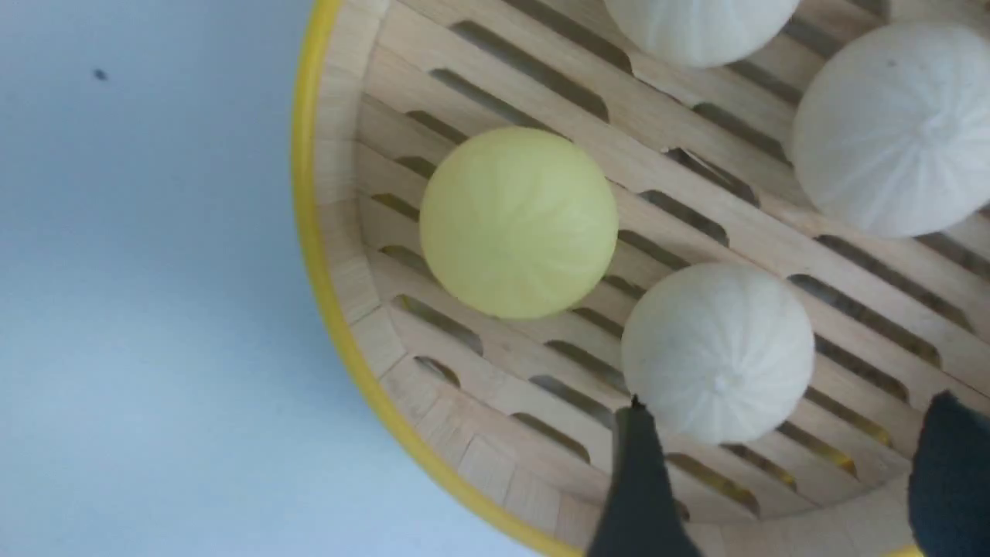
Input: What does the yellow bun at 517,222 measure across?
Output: Just about 5.5 cm.
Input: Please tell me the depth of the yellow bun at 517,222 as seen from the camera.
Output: It's roughly 18.4 cm from the lens.
